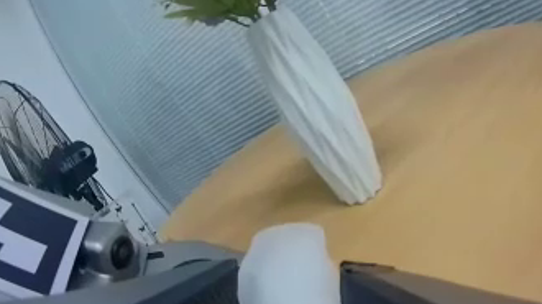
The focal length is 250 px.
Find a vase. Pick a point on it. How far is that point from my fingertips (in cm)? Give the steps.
Where the fingertips would meet: pixel (269, 255), depth: about 10.7 cm
Vase: pixel (314, 102), depth: about 21.3 cm
Ahead = object depth - fingertip depth = 21.3 - 10.7 = 10.6 cm
Right of the fingertips: about 3.3 cm
Down from the fingertips: about -8.5 cm
Straight-line distance = sqrt(ahead^2 + right^2 + down^2) = sqrt(10.6^2 + 3.3^2 + (-8.5)^2) = 14.0 cm
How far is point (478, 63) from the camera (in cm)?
38.7
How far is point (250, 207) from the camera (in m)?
0.401
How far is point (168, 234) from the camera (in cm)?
49.9
